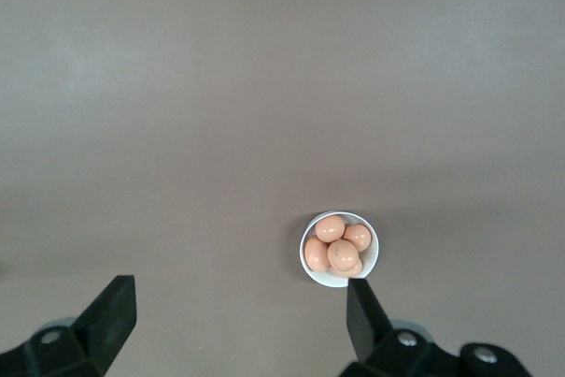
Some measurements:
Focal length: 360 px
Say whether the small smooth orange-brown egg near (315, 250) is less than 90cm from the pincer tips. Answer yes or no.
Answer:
yes
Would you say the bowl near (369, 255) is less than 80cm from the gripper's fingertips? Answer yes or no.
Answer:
yes
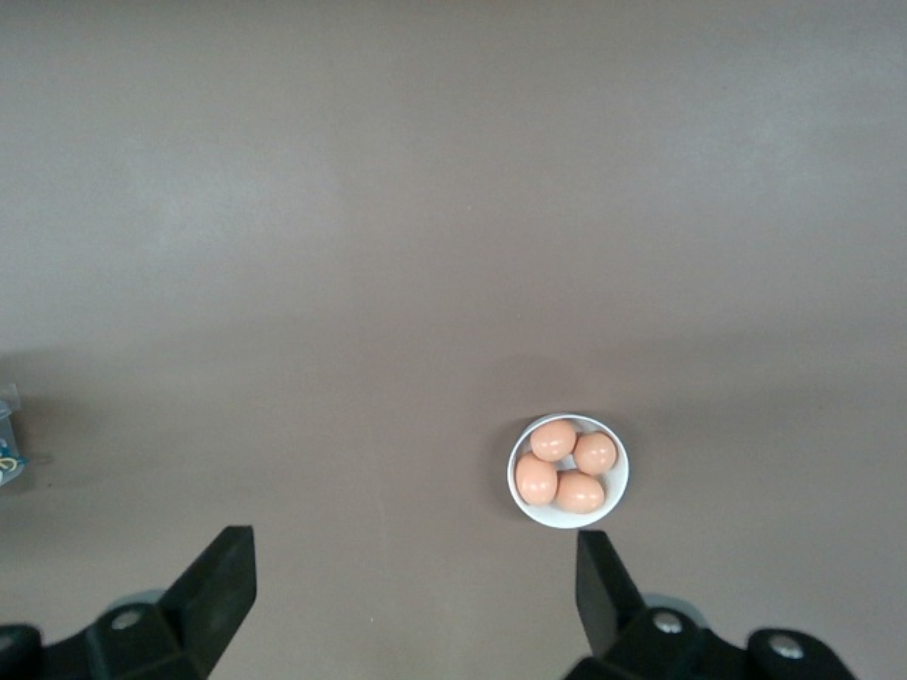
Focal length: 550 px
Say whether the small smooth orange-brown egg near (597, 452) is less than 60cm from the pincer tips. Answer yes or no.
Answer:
yes
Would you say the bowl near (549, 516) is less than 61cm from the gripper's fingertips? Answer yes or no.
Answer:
yes
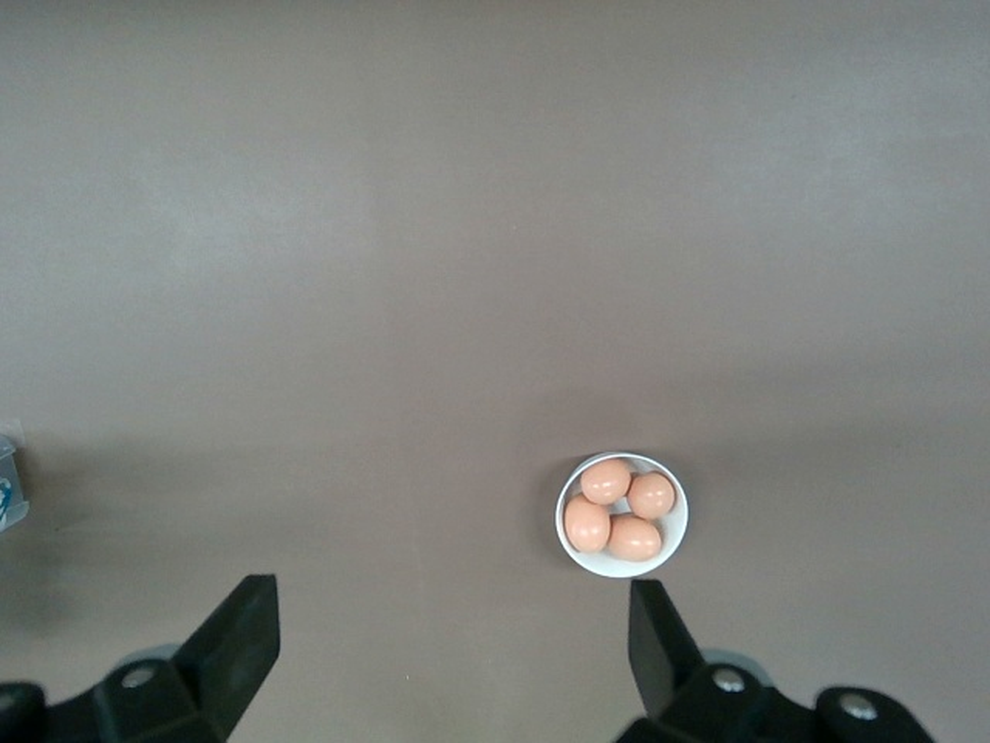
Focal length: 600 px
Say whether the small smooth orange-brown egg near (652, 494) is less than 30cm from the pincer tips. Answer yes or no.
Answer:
no
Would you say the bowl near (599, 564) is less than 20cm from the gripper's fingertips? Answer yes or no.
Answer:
no
